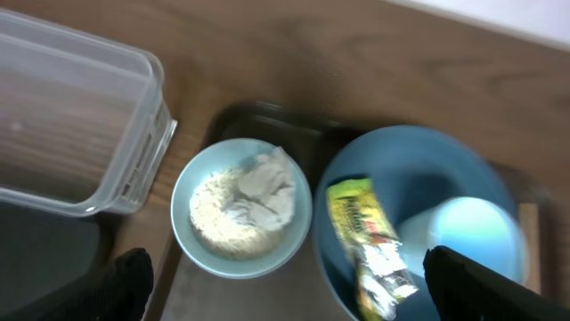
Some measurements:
Q1. how much left or right till im lined up with the small light blue bowl at (232, 152)
A. 2.0 in to the left
B. 2.0 in to the right
A1. A

Q2. How far does the TCP still need to travel forward to reach the level of the small light blue bowl at (232, 152)?
A. 7.2 in
B. 3.4 in
A2. A

